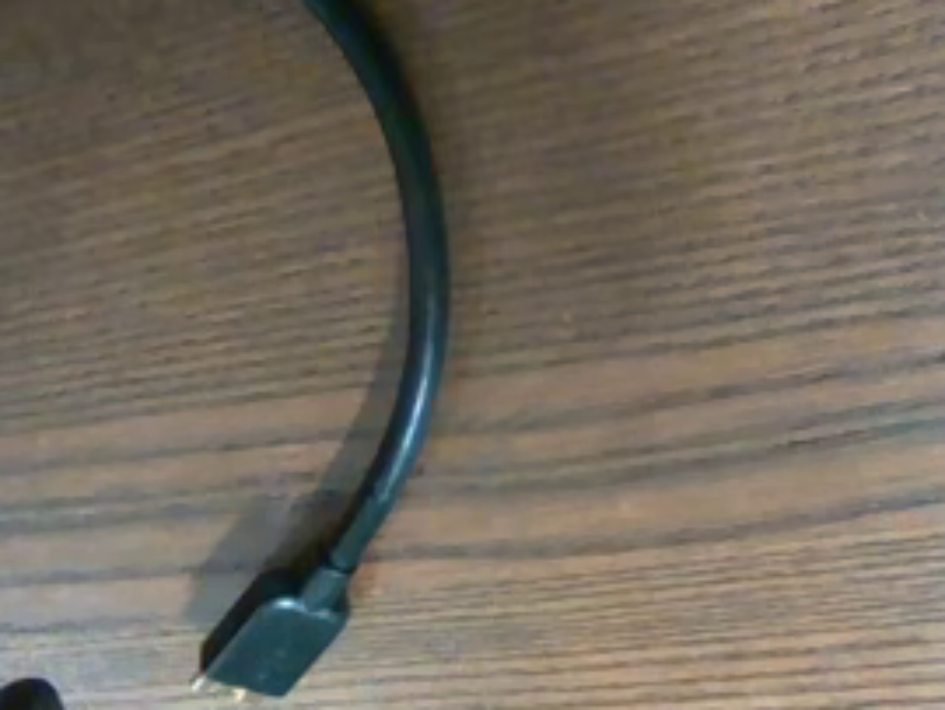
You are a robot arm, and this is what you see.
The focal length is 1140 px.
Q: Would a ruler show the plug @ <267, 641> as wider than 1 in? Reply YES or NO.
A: NO.
